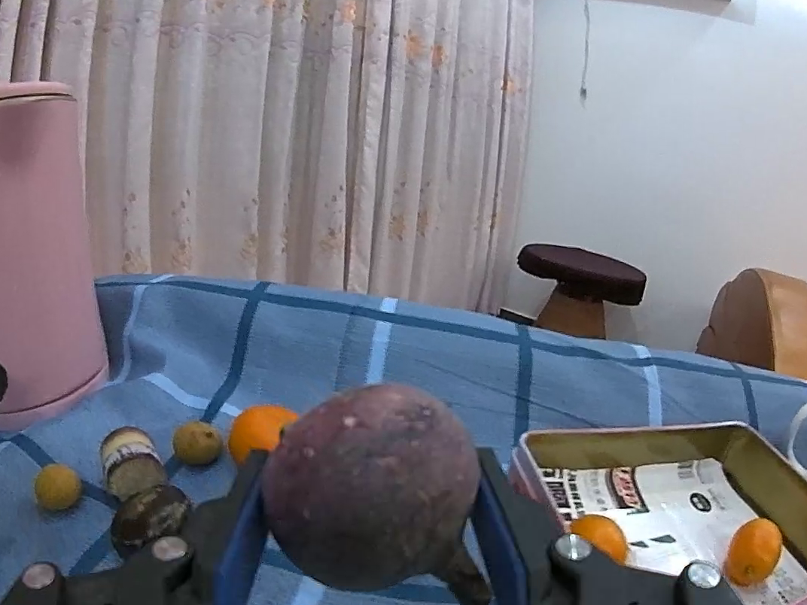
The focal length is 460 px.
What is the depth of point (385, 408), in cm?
9.5
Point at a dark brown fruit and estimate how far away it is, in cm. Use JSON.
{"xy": [151, 512], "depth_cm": 17.7}
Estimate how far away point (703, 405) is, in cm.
28.5
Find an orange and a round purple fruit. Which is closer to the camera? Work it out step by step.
Orange: pixel (261, 429), depth ~ 24.1 cm
Round purple fruit: pixel (373, 482), depth ~ 8.4 cm
Comparison: 8.4 < 24.1
Closer: round purple fruit
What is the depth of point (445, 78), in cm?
163.8
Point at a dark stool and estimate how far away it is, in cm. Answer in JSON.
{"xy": [581, 274], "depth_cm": 179.3}
